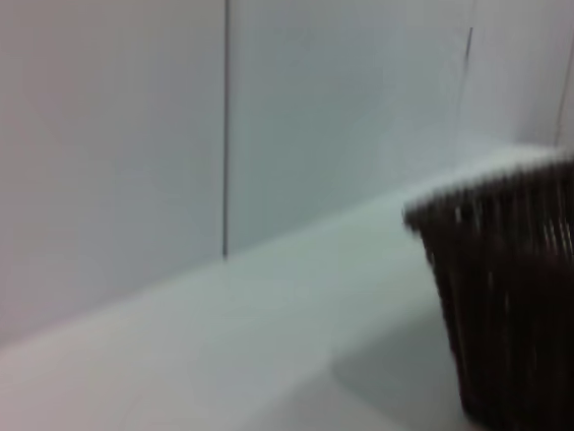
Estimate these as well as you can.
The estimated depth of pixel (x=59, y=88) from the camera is 14 inches.
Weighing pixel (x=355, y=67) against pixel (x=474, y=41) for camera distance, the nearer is pixel (x=355, y=67).
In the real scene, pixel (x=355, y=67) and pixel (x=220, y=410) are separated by 14 inches, point to point.
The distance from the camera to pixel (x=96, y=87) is 15 inches.
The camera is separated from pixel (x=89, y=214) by 16 inches.
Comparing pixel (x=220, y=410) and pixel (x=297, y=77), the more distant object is pixel (x=297, y=77).
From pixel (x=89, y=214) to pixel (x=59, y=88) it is 3 inches.
